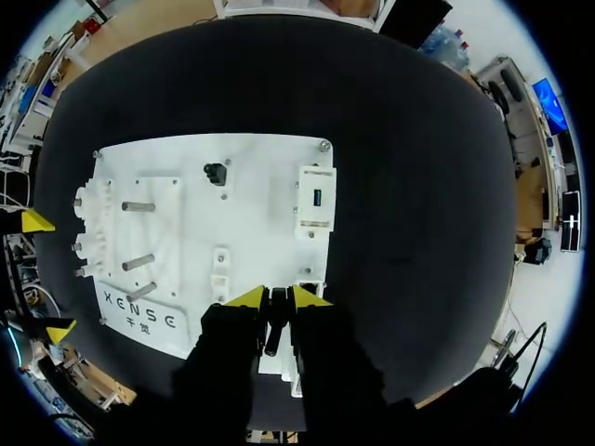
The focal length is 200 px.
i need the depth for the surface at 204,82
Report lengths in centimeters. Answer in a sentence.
From the viewpoint of this photo, the surface at 204,82 is 16.9 cm away.
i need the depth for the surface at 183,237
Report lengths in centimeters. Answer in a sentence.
From the viewpoint of this photo, the surface at 183,237 is 16.4 cm away.
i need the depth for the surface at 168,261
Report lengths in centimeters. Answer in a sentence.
From the viewpoint of this photo, the surface at 168,261 is 16.1 cm away.
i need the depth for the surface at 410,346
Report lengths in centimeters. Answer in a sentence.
From the viewpoint of this photo, the surface at 410,346 is 18.2 cm away.
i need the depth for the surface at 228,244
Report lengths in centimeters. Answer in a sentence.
From the viewpoint of this photo, the surface at 228,244 is 16.5 cm away.
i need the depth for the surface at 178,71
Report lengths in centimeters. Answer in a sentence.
From the viewpoint of this photo, the surface at 178,71 is 16.8 cm away.
